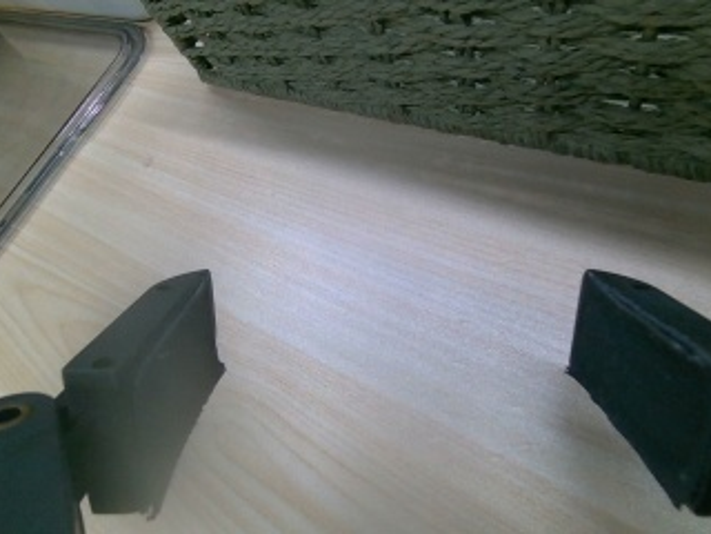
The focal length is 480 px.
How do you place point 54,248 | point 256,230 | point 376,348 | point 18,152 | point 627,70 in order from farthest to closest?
point 18,152 → point 54,248 → point 256,230 → point 376,348 → point 627,70

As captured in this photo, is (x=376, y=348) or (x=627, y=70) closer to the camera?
(x=627, y=70)

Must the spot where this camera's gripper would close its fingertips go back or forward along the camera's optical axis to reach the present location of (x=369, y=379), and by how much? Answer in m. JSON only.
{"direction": "forward", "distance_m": 0.030}

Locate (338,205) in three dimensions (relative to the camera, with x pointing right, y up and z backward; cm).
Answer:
(-0.6, 2.2, -17.4)

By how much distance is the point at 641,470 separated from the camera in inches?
4.36

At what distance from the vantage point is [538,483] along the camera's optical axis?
0.117m

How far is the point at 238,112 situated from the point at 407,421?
0.509 ft

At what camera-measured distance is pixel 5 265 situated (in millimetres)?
231

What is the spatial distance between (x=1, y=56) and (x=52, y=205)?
18.4cm

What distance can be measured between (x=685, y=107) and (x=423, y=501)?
116 mm

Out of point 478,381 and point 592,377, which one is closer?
point 592,377

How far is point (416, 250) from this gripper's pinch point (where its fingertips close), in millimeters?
46

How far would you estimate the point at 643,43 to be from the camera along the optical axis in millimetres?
107

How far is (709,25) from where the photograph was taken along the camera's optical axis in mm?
97

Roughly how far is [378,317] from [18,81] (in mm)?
310

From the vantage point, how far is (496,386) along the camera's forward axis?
0.426ft

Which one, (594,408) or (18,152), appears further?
(18,152)

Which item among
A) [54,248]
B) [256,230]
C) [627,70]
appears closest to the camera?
[627,70]

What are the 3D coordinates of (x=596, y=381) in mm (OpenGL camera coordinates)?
(45, -21, -91)

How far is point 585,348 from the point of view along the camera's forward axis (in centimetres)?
9.4

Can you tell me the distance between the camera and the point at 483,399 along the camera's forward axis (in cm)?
12.9

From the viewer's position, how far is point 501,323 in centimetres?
13.6

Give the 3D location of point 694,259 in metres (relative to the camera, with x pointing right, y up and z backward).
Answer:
(0.088, 0.002, -0.125)

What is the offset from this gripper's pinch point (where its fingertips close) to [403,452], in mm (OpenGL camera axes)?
(5, -44, -19)

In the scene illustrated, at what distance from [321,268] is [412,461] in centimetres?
6.9

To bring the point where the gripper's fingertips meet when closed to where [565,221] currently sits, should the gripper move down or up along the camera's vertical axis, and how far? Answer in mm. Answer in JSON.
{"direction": "up", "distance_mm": 20}

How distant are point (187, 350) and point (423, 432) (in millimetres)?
75
